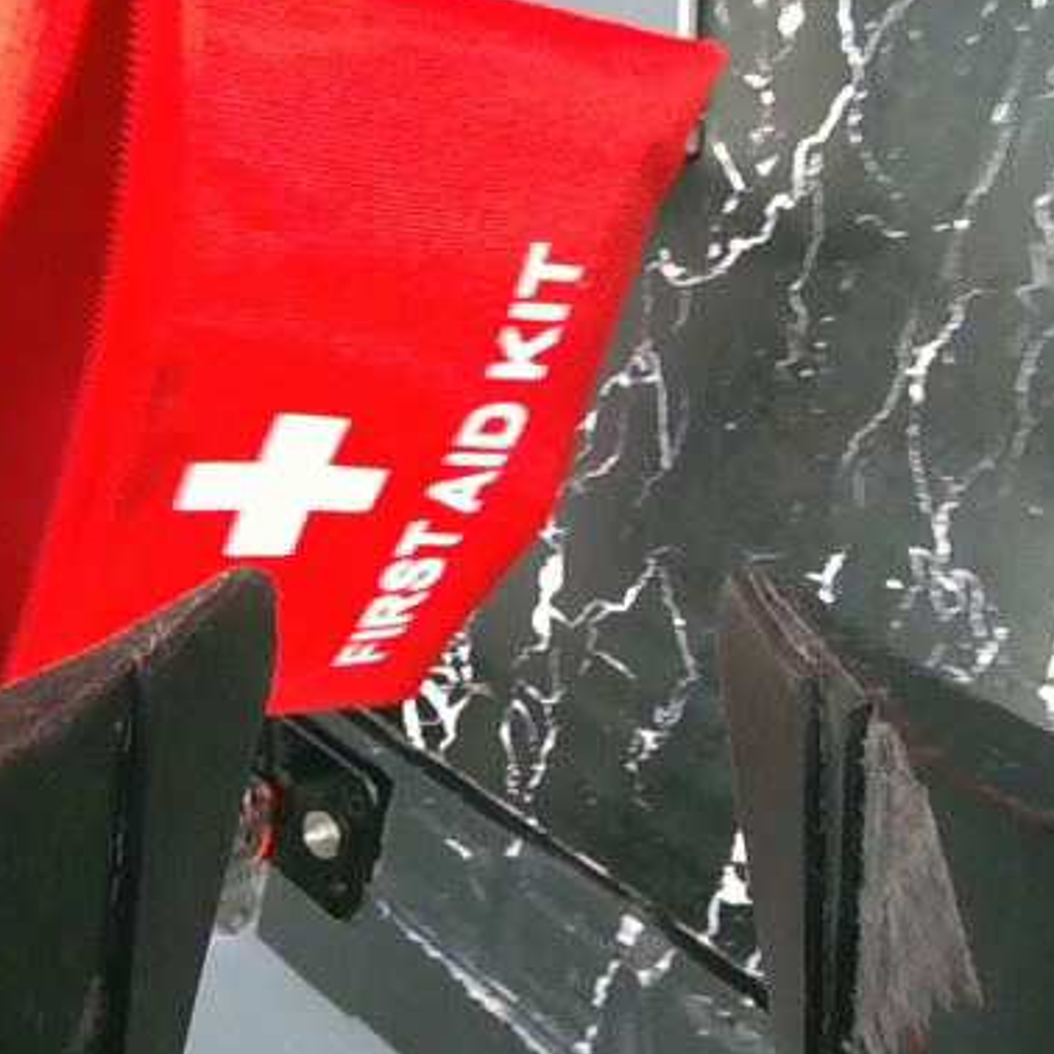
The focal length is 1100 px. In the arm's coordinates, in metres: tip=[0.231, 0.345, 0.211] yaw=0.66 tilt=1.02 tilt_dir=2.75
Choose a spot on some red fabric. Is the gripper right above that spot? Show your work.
Red fabric: pixel (221, 196)
Where the gripper would land: (947, 503)
Gap right in the picture: about -0.040 m
Gap up in the picture: about 0.055 m
Picture right, in the arm's axes = (cos(yaw), sin(yaw)) = (cos(0.66), sin(0.66)) = (0.790, 0.613)
Picture up, in the arm's axes = (-sin(yaw), cos(yaw)) = (-0.613, 0.790)
Move = gap right * picture right + gap up * picture up = -0.040 * (0.790, 0.613) + 0.055 * (-0.613, 0.790) = (-0.065, 0.019) m
Goal = tip + move = (0.231, 0.345) + (-0.065, 0.019) = (0.166, 0.364) m
Distance to move = sqrt((-0.065)^2 + 0.019^2) = 0.068 m
Lined up (within 0.02 m)? 0.068 >= 0.02, so no
